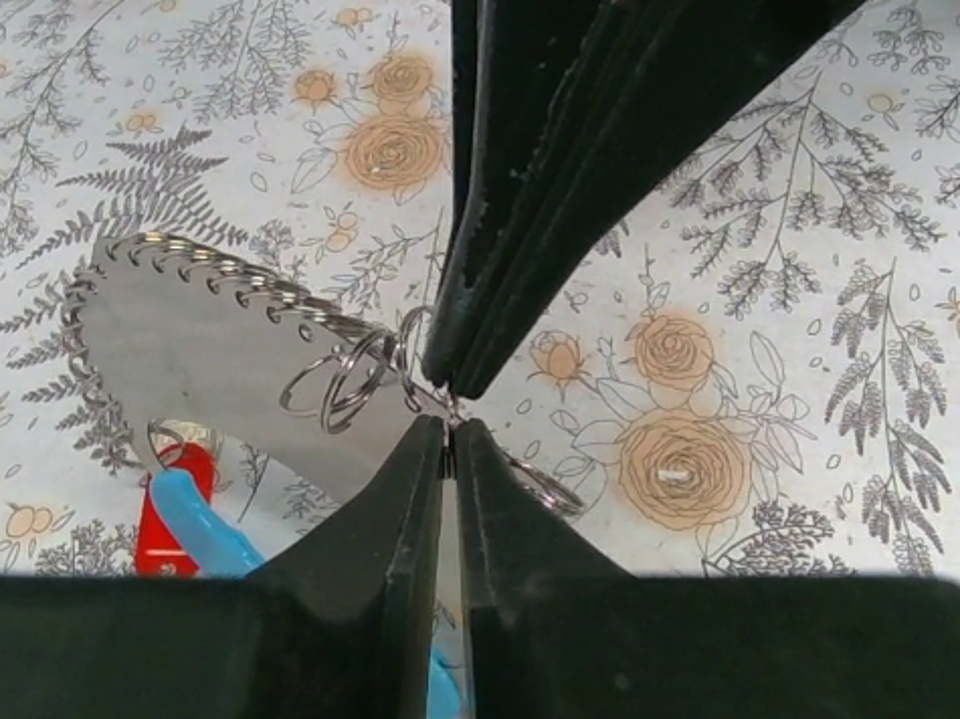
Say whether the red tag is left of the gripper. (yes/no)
Yes

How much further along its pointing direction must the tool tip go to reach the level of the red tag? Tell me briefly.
Approximately 0.9 in.

